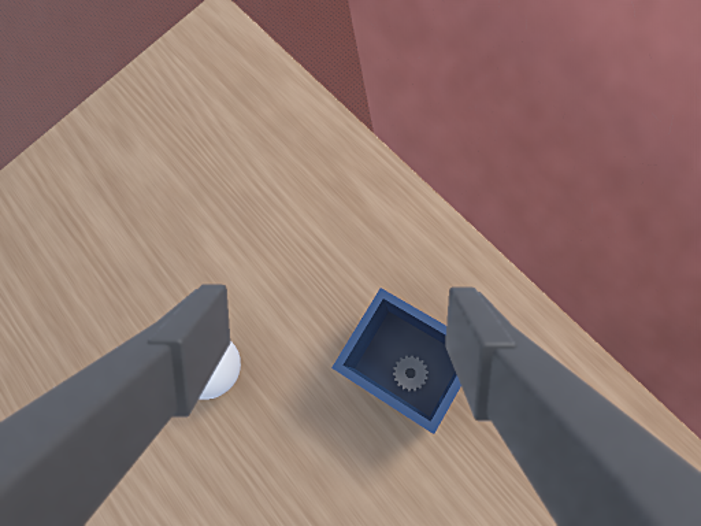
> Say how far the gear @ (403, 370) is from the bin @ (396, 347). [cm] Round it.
3 cm.
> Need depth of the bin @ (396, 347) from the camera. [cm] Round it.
49 cm.
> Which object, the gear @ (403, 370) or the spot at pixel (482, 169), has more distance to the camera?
The spot at pixel (482, 169).
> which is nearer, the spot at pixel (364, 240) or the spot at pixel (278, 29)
The spot at pixel (364, 240).
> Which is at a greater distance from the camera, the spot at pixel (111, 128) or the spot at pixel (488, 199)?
The spot at pixel (488, 199).
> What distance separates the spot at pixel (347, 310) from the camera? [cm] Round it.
51 cm.
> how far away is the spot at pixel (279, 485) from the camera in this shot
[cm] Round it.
48 cm.
